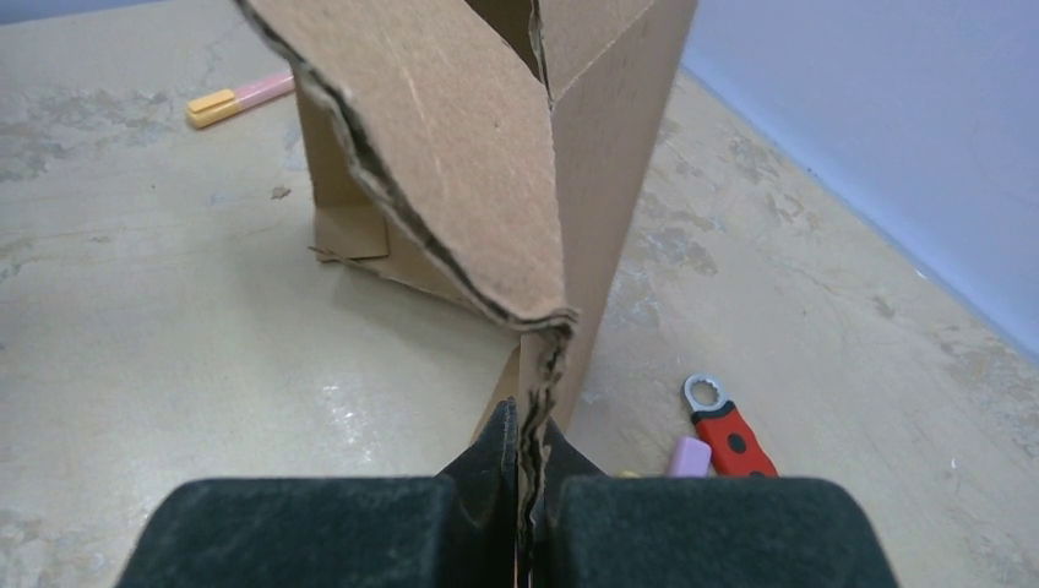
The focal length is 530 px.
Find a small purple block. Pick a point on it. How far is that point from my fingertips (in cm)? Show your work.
Where the fingertips would meet: pixel (523, 396), depth ≈ 14.8 cm
Small purple block: pixel (690, 457), depth ≈ 34.7 cm
Ahead = object depth - fingertip depth = 34.7 - 14.8 = 19.9 cm
Right of the fingertips ≈ 10.7 cm
Down from the fingertips ≈ 7.6 cm
Distance = √(ahead² + right² + down²) = √(19.9² + 10.7² + 7.6²) = 23.8 cm
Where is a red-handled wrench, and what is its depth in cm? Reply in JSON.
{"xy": [733, 431], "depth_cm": 36.2}
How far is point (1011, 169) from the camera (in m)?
0.44
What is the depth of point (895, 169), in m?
0.51
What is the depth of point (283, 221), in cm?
44.0
